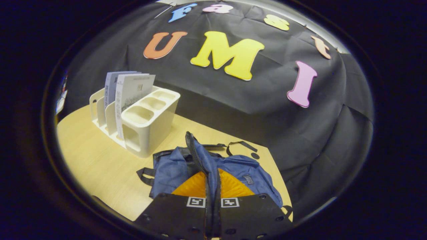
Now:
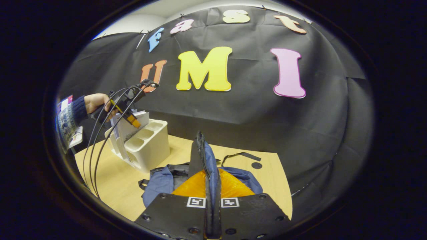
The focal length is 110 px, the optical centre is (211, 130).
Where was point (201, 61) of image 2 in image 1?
[230, 45]
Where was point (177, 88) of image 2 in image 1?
[192, 61]
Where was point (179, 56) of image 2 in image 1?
[206, 33]
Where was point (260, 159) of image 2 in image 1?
[256, 150]
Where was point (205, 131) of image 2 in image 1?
[212, 112]
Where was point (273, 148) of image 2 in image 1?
[265, 142]
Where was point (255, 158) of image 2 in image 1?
[253, 148]
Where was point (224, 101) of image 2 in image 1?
[240, 88]
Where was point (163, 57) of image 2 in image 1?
[184, 29]
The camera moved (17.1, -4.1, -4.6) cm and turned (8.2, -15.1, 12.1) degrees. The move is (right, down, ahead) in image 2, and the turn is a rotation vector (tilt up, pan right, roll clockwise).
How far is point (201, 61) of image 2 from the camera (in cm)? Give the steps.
In image 1: (230, 45)
Lens distortion: too large to triangulate
Depth ≈ 52.6 cm
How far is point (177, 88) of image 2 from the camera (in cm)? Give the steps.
In image 1: (192, 61)
Lens distortion: too large to triangulate
Depth ≈ 63.8 cm
